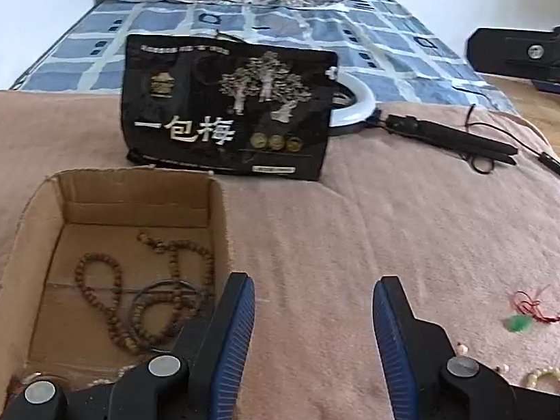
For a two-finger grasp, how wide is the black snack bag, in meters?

Close to 0.149 m.

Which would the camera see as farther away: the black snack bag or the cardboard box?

The black snack bag is farther.

